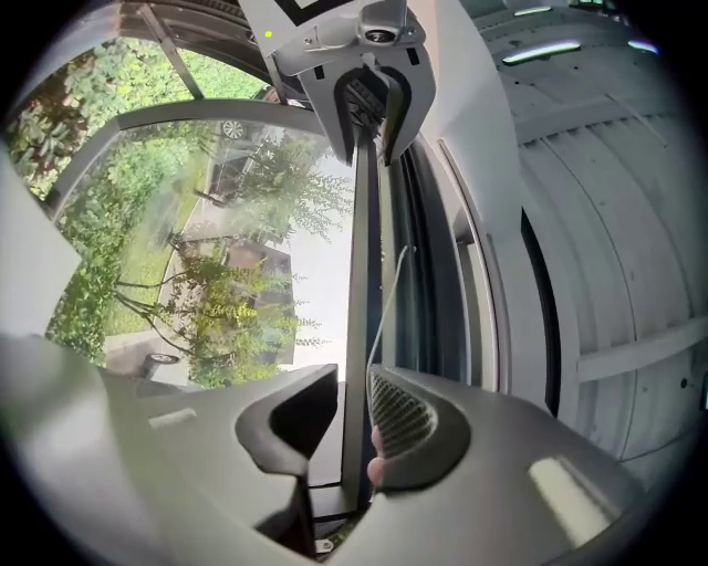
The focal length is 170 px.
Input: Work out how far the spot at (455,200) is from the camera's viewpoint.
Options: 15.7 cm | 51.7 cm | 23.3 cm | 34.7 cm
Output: 51.7 cm
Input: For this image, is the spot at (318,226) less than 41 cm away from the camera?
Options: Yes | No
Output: Yes
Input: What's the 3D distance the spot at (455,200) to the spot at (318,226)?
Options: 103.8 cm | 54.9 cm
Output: 54.9 cm
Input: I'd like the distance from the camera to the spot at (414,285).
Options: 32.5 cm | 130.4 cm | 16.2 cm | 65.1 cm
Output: 16.2 cm
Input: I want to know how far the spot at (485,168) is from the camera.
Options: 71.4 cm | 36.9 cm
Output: 36.9 cm
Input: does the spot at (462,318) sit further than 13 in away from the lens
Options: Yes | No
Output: No
